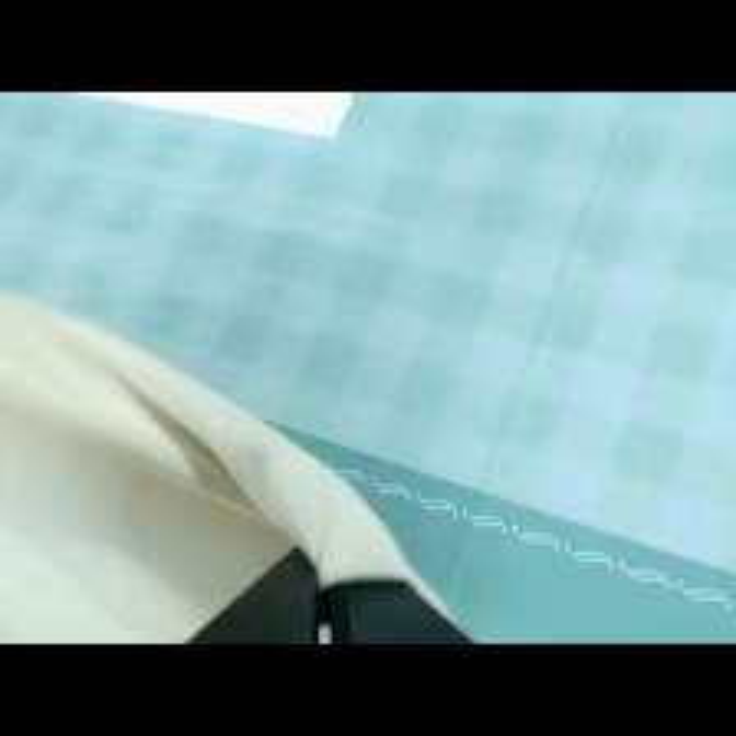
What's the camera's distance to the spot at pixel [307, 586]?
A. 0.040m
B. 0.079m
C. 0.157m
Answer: C.
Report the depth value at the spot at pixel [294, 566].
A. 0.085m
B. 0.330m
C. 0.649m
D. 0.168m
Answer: D.
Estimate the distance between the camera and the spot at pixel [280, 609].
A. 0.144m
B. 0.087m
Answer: A.
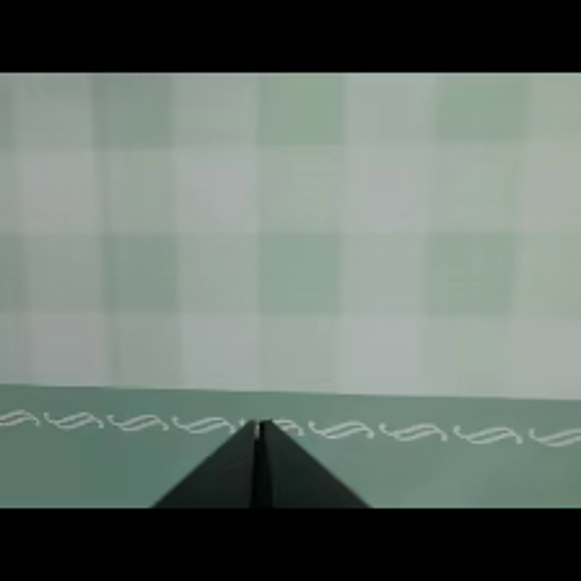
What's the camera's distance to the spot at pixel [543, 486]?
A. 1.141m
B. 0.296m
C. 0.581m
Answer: B.
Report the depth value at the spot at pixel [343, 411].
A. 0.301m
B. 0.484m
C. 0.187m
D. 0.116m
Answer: A.
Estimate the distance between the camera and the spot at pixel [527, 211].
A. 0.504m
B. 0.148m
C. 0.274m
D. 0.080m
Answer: C.
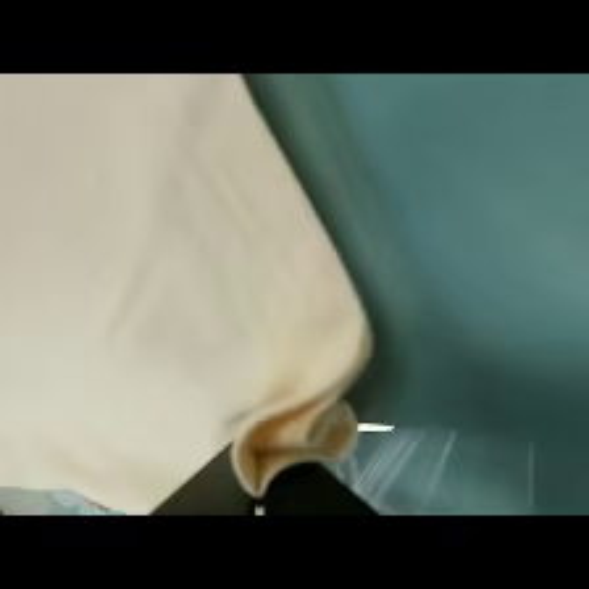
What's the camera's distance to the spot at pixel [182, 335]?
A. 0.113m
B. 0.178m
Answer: B.
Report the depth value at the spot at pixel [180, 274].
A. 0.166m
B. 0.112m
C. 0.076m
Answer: A.
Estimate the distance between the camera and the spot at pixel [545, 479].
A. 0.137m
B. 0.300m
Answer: A.
